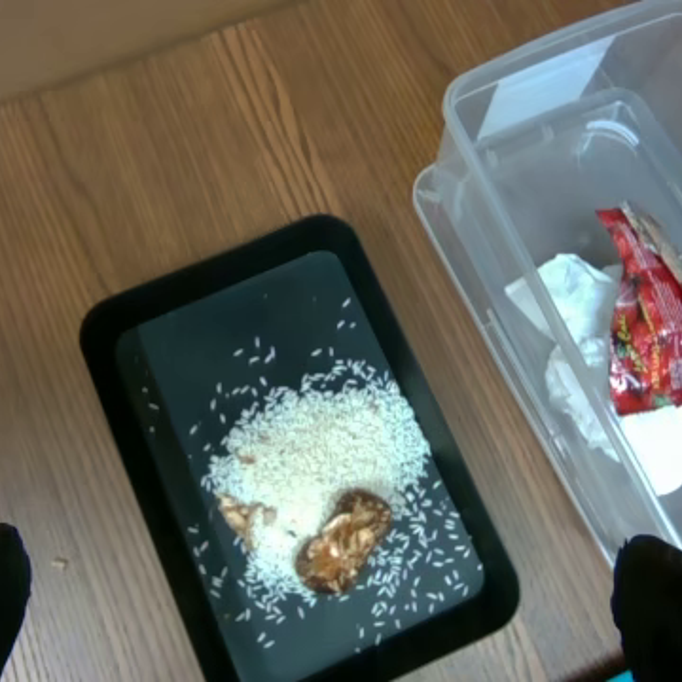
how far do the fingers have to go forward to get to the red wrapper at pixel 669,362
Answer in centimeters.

~24.8 centimeters.

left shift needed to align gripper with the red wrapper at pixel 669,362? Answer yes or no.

No.

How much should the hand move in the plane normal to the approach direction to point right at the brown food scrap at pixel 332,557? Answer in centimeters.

Right 0.5 centimeters and down 21.4 centimeters.

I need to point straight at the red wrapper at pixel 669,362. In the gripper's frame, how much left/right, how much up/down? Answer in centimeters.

Right 20.3 centimeters and down 9.6 centimeters.

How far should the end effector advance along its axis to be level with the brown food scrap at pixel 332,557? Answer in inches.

~8.4 inches.

